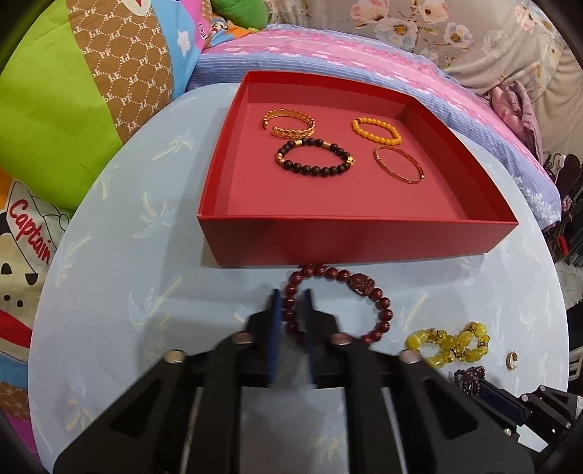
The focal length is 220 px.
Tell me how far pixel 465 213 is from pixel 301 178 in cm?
17.4

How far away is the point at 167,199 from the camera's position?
0.157 m

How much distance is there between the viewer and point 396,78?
0.359m

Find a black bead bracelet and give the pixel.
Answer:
[315, 156]

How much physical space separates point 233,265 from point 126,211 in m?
0.107

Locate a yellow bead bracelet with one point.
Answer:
[450,344]

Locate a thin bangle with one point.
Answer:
(399, 167)

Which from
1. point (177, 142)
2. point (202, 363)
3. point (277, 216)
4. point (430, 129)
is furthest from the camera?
point (430, 129)

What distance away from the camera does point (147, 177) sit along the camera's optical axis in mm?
169

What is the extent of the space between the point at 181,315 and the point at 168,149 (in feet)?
0.555

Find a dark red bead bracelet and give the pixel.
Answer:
(364, 288)

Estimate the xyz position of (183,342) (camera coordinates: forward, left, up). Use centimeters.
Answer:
(10.6, 6.1, -5.9)

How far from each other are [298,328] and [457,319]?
0.121 m

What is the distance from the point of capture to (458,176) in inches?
7.46

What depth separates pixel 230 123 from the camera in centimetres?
15.0

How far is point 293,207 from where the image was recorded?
0.534 ft

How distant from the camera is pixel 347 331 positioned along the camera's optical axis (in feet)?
0.391

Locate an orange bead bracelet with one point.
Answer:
(375, 129)

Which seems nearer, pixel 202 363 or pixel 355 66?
pixel 202 363

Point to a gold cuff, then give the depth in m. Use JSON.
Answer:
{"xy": [289, 122], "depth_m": 0.234}

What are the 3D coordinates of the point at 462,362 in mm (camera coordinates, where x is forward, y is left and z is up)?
(107, -123, -91)

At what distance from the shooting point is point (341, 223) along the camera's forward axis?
99 millimetres

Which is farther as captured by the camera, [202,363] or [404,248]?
[404,248]
